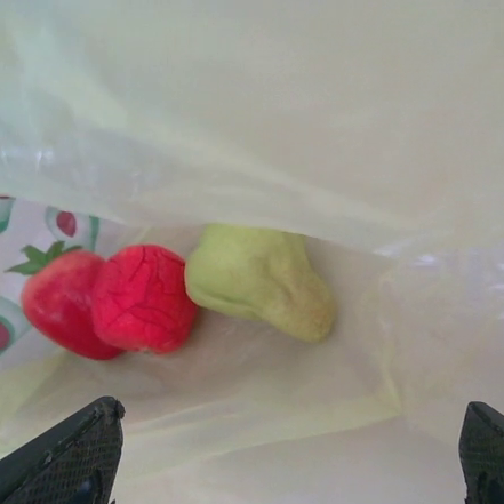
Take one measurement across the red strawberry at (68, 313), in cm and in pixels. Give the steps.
Real span ≈ 6.1 cm
Opposite edges: (58, 258), (76, 353)
Span in the image = √((76 − 58)² + (353 − 258)²) = 97 px
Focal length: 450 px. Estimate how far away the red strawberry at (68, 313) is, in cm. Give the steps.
Distance = focal length × real span / span in the image = 450 × 6.1 / 97 = 28.3 cm
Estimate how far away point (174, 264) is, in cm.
25.7
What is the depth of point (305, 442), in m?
0.231
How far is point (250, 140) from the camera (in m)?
0.334
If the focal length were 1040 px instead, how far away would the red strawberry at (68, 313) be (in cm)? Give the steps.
Distance = focal length × real span / span in the image = 1040 × 6.1 / 97 = 65.4 cm
